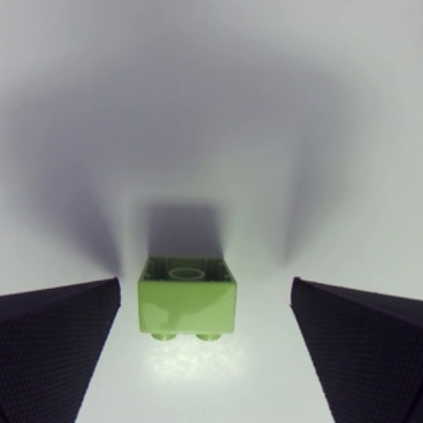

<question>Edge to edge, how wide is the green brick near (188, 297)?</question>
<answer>31 mm</answer>
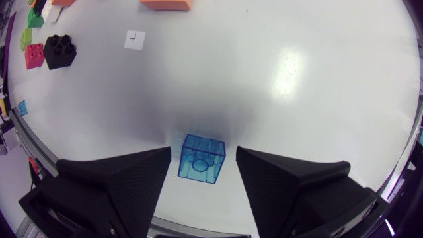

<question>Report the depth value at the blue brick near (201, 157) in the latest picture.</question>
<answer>107 mm</answer>
